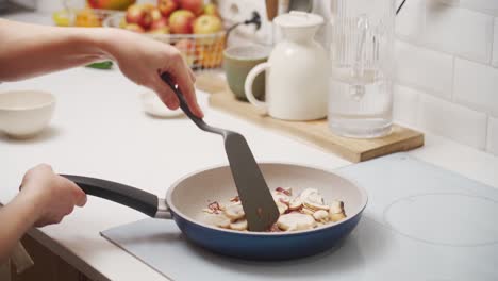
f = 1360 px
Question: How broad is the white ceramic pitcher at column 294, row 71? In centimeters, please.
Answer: ~14 centimetres

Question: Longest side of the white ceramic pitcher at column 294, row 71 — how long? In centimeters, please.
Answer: ~19 centimetres

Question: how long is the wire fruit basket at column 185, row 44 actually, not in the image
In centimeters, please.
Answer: ~25 centimetres

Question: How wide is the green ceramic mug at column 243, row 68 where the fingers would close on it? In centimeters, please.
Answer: ~10 centimetres

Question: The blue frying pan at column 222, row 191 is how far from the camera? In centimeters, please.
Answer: ~217 centimetres

